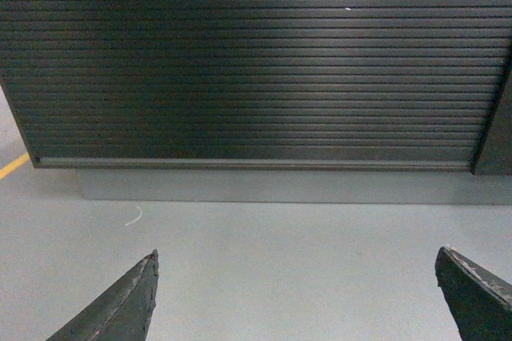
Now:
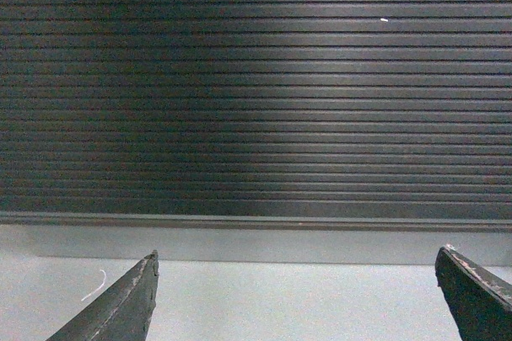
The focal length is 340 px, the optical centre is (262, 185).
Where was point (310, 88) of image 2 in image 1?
[303, 58]
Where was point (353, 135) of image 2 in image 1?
[335, 93]
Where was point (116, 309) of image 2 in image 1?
on the gripper
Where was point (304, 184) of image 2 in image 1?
[300, 132]
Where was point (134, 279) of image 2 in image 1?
on the gripper
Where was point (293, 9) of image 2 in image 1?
[290, 1]
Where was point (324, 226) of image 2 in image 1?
[315, 166]
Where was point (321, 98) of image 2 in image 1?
[311, 65]
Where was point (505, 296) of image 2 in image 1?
on the gripper
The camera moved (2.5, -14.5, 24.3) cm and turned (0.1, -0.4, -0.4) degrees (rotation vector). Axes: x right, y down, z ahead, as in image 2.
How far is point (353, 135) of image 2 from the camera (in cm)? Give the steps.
Match in image 1: (335, 93)
Lens distortion: small
Without the rotation = (335, 93) rotated by (-0.1, 0.4, 0.4) degrees = (338, 94)
Shift in y = 94 - 135 = -41 px
Pixels from centre = 94 - 185 = -91 px
Depth = (focal length * move down - pixels from centre * move ahead) / shift = (340 * (-14.5) - (-91) * 24.3) / (-41) = (-4930 - (-2211.3)) / (-41) = -2718.7 / (-41) = 66.3 cm
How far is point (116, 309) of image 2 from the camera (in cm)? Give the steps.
Match in image 1: it moves with the camera, so can't triangulate
Depth by eye ~ 7.6 cm
